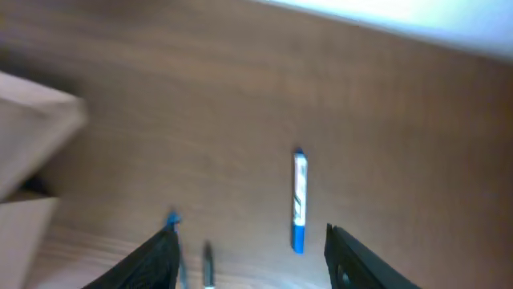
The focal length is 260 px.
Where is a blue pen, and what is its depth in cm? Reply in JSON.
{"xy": [300, 157], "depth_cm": 36.8}
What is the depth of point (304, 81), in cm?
38.2
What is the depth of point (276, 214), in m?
0.36
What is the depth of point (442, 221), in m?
0.38
